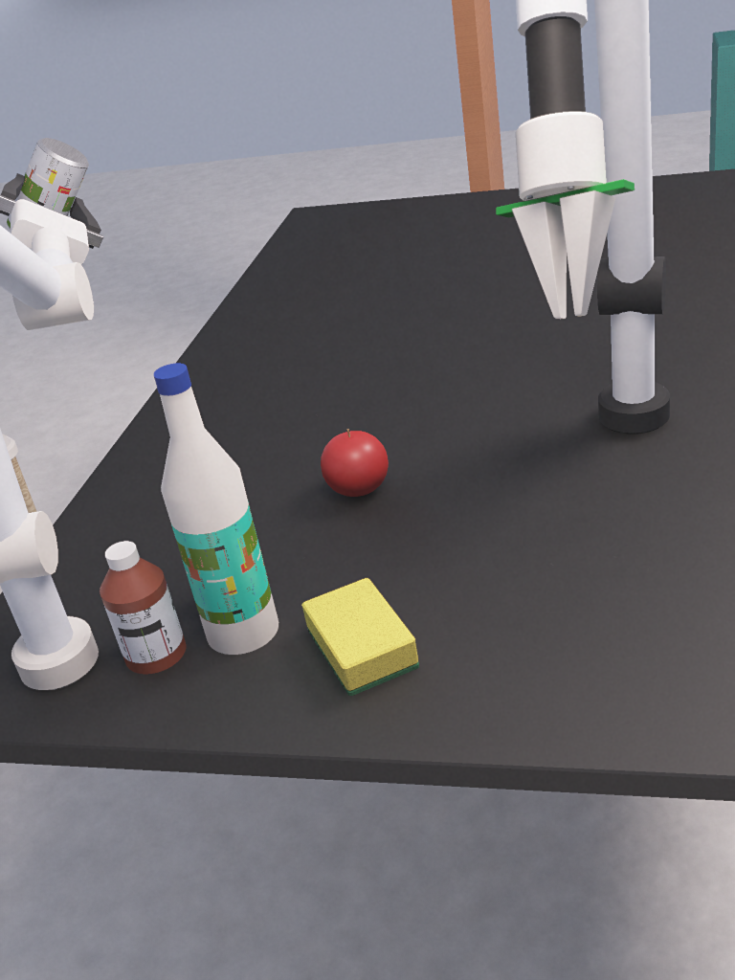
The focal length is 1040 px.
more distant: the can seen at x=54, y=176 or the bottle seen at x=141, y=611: the can
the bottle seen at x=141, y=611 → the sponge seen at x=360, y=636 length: 21.3 cm
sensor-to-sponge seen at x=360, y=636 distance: 98.3 cm
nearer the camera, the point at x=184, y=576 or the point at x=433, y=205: the point at x=184, y=576
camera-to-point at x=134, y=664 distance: 103.9 cm
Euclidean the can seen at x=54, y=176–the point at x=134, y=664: 63.3 cm
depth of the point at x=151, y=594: 100.0 cm
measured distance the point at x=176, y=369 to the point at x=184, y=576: 33.0 cm
